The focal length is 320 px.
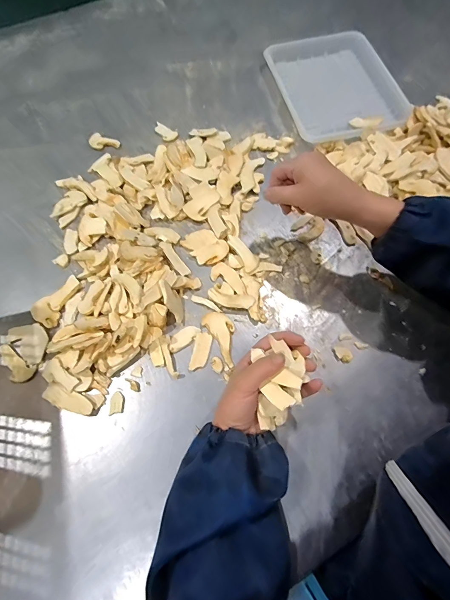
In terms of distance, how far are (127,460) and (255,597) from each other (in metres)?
0.175

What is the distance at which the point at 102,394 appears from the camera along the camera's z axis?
0.385 m

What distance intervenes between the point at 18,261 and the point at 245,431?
15.44 inches

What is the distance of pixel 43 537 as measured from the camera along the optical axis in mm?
330

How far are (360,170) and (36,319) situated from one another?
51.1 cm

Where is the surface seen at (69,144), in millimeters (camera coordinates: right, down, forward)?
(-265, -265, 547)

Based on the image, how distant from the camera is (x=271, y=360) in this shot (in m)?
0.311

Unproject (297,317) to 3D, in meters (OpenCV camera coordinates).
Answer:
(0.096, 0.024, 0.428)

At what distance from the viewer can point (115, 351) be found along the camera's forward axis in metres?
0.389

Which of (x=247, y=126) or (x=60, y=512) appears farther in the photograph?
(x=247, y=126)

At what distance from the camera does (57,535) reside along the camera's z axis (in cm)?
33.1

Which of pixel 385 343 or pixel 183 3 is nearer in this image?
pixel 385 343

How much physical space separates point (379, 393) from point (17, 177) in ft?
2.018

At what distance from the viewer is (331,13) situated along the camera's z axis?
72.7 cm

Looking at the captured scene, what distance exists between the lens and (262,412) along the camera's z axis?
32.2 cm

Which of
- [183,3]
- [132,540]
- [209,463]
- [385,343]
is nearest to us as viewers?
[209,463]

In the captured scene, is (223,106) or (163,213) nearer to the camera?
(163,213)

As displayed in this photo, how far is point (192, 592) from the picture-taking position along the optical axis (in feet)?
0.873

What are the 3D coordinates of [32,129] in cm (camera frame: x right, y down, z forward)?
(-33.2, -29.4, 55.4)

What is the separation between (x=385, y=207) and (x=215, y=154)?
0.291 m

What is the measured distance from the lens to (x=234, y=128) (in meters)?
0.570

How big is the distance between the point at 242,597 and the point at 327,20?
3.328 feet

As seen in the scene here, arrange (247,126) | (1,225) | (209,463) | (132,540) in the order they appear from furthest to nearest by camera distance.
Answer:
(247,126), (1,225), (132,540), (209,463)
